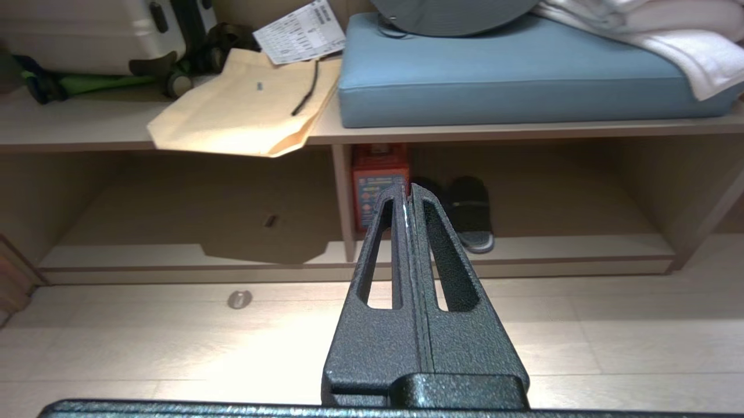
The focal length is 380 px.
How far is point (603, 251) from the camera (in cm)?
92.2
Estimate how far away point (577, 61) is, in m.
0.676
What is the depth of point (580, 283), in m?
0.941
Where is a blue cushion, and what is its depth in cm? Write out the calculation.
Position in the image: (536, 71)
Edges: (342, 70), (669, 62)
Apparent span = sqrt((669 - 342)**2 + (70 - 62)**2) = 327 px
Actual span ~ 57.5 cm
Depth = focal length * actual span / apparent span = 380 * 57.5 / 327 = 66.8 cm
